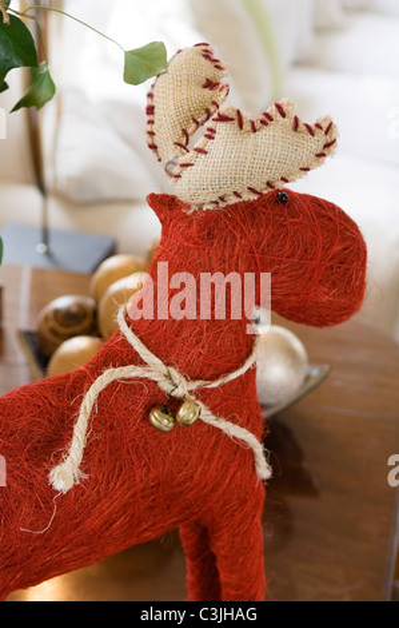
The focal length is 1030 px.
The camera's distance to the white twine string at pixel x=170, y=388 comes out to 55 centimeters.
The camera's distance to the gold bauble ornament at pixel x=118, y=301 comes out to 78 centimeters.
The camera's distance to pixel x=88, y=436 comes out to 55 centimeters.
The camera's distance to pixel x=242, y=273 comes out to 55 centimeters.
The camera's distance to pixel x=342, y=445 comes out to 84 centimeters.
